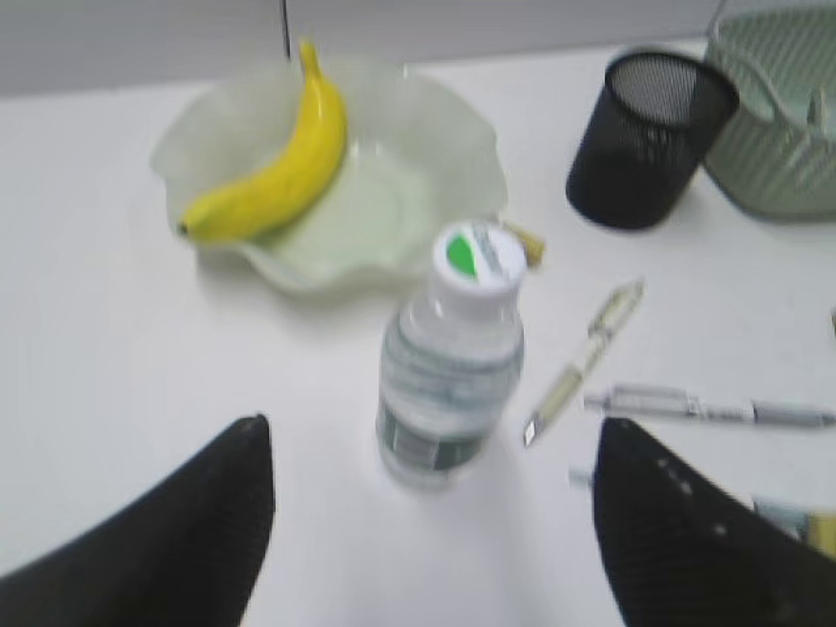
**Question:** I'm trying to figure out where the bottle is compared to the tips of the gripper fingers. Can you give me x, y, z in cm? The axes follow the camera: x right, y down, z forward.
**Answer:** (0.9, -0.8, 10.8)

**Question:** Suppose the camera sits at the origin with axes x right, y down, z forward. Where, in cm, is the banana?
**Answer:** (-9.3, -5.2, 38.3)

